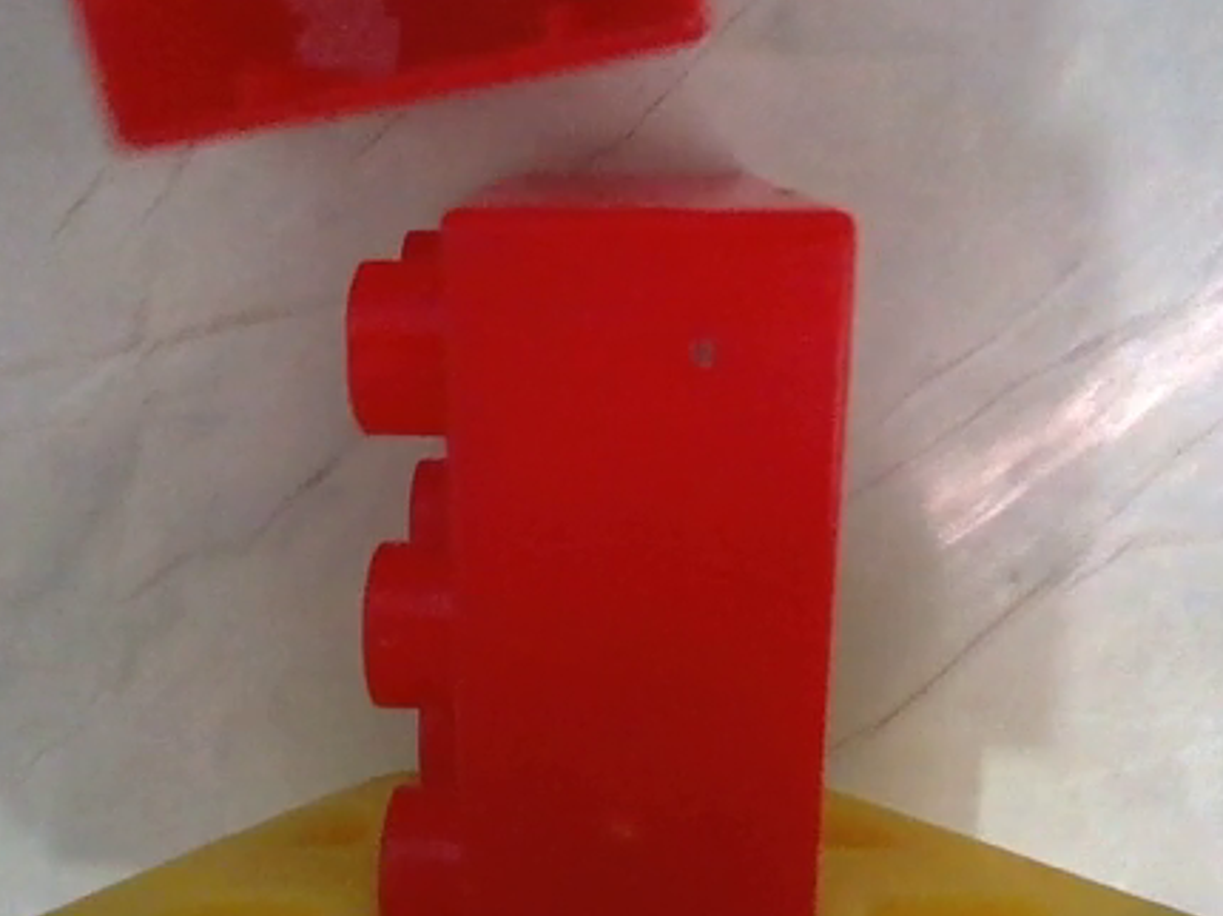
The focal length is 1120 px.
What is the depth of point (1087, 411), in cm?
8.5
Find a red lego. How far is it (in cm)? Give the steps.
Position in the image: (601, 604)
Edges: (365, 637), (829, 637)
Size in the image = 829 - 365 = 464 px
True size: about 2.5 cm
Depth = focal length * true size / size in the image = 1120 * 2.5 / 464 = 6.0 cm
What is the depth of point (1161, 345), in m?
0.083
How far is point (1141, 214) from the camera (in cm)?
8.1
